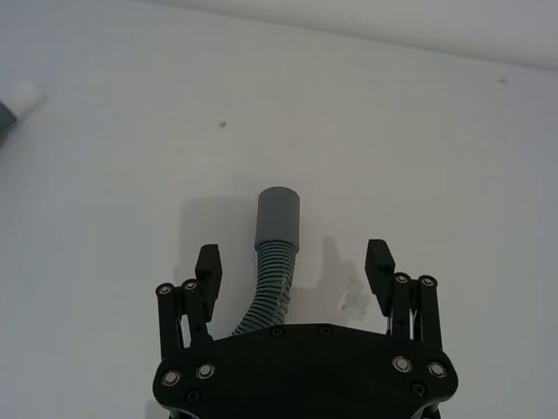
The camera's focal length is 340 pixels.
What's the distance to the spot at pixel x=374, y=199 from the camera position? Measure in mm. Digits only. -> 260
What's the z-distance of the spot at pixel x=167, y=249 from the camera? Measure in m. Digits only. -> 0.232
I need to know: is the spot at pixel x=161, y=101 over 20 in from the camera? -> no
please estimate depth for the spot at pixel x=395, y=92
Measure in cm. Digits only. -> 32.2
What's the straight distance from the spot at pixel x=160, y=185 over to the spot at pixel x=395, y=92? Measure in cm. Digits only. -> 22.8
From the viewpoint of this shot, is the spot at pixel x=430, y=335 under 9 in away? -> yes
